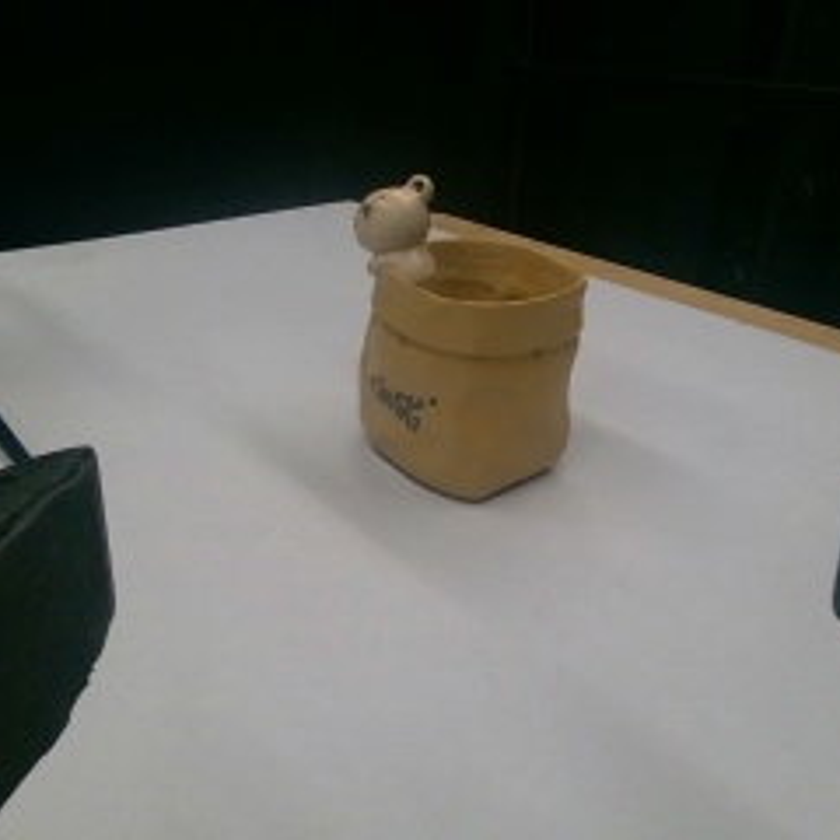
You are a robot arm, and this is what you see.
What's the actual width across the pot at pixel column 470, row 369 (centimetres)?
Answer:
Somewhere near 8 cm.
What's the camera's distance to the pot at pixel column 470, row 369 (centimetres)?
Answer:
The pot at pixel column 470, row 369 sits about 25 cm away.
